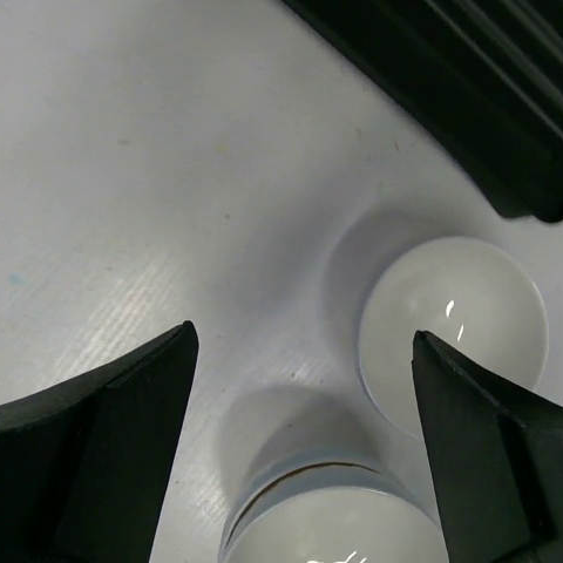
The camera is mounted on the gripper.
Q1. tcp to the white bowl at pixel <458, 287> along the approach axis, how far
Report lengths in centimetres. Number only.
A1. 12.0

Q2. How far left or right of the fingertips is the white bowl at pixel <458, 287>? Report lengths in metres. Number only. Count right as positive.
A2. 0.098

